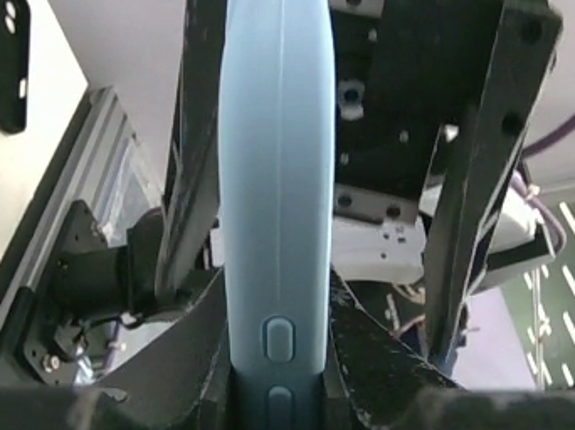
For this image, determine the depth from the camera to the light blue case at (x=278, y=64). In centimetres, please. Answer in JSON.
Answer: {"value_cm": 7.3}
